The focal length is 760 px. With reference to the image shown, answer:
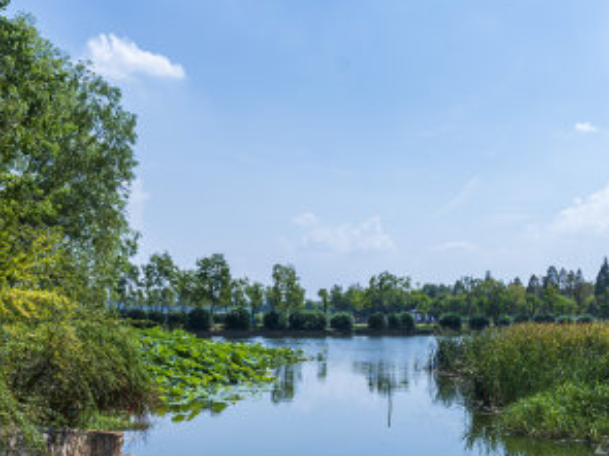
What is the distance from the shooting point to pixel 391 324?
6701 cm

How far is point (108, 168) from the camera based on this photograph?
21.9m

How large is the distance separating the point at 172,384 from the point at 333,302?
59865mm

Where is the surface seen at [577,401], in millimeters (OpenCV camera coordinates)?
(4648, 2985, 12522)

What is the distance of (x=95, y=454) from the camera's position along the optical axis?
8700mm

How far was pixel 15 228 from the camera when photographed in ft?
21.1

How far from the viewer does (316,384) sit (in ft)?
68.4

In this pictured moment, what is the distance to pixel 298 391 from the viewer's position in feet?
62.9

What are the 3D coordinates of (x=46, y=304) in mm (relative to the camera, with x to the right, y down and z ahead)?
(-2441, 759, 7261)

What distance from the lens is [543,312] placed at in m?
74.7

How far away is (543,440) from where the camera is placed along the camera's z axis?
38.5 feet

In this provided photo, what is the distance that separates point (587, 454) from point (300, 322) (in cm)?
4859

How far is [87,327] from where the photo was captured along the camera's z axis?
8962 millimetres

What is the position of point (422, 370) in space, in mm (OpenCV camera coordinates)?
(4152, 5085, 26126)
